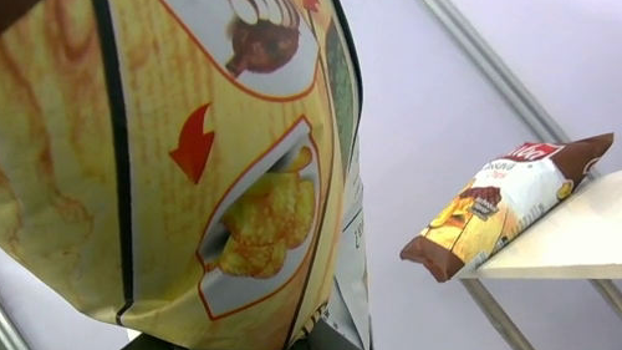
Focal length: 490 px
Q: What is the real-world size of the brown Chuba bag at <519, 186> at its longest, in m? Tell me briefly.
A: In real life, the brown Chuba bag at <519, 186> is about 0.260 m long.
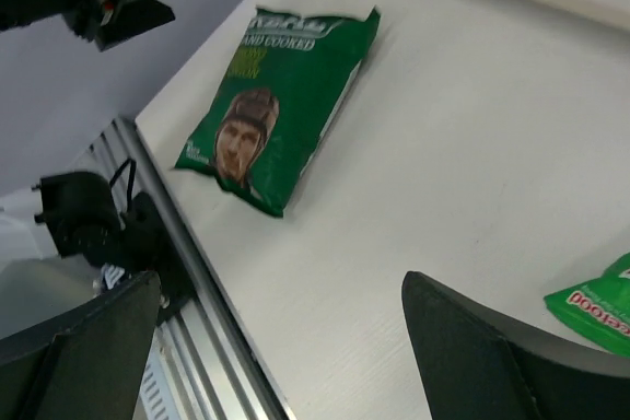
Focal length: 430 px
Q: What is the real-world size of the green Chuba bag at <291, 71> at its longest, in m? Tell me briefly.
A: In real life, the green Chuba bag at <291, 71> is about 0.215 m long.
